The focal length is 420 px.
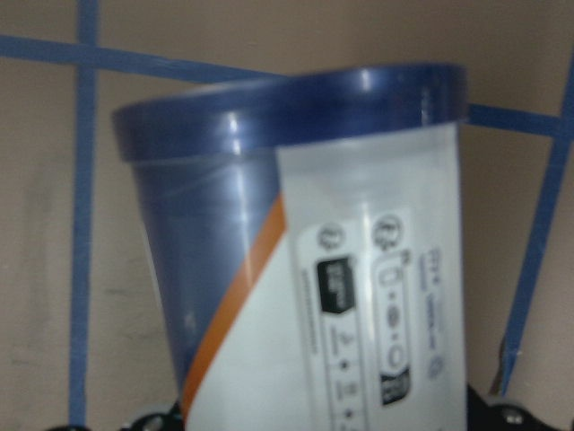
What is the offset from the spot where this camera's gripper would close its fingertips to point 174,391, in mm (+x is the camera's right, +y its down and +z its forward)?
(-76, 41, 74)

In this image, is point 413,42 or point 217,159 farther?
point 413,42

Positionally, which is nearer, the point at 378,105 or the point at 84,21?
the point at 378,105

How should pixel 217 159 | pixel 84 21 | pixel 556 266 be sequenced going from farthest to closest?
pixel 556 266 > pixel 84 21 > pixel 217 159

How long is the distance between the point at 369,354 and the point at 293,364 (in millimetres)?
18

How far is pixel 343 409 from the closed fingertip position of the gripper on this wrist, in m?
0.066

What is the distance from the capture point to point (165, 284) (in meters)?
0.111

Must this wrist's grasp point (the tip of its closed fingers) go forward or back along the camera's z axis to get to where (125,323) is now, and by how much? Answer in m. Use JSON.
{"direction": "forward", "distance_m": 0.065}

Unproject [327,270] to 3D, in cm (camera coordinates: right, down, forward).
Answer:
(0.9, 1.2, 9.3)

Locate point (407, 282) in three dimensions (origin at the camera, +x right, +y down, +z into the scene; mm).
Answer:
(28, 16, 99)

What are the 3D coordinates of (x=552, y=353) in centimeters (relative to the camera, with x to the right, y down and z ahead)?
(14.6, 7.5, 22.9)

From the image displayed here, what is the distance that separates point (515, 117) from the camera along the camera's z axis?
0.203 m

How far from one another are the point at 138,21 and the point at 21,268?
5.52 inches

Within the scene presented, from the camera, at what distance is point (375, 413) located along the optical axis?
3.84 inches

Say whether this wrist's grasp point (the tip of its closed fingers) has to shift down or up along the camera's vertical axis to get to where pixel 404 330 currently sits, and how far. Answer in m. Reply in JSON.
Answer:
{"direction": "up", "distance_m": 0.030}

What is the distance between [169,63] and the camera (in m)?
0.198

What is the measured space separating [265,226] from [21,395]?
227mm

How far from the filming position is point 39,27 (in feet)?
0.637

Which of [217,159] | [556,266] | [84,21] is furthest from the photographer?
[556,266]

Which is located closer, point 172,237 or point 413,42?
point 172,237

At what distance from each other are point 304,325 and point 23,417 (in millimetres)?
231

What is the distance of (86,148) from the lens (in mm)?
206

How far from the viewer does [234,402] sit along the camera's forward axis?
98 mm

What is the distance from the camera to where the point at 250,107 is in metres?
0.093

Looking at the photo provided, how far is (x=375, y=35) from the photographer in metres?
0.195

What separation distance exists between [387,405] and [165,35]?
18.1 centimetres

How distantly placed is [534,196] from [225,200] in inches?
7.13
